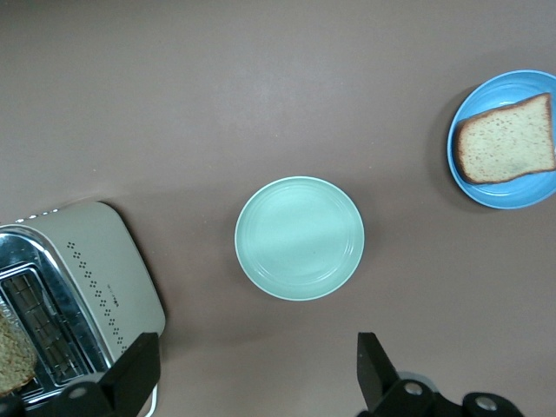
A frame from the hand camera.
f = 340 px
How far left or right should I steer the arm to line up with the green plate located at (299, 238)?
[a] right by 4 cm [b] left by 4 cm

[a]

How far is the toaster located at (95, 261) from where the picture was taken?
[a] 61 cm [b] 20 cm [c] 29 cm [d] 42 cm

[d]

Tool tip moves 80 cm along its heading. Still short of the green plate located at (299, 238) afterwards?
[a] Yes [b] No

[b]

Looking at this frame, should the TCP go left to align with the toaster located at (95, 261)?
[a] No [b] Yes

[b]

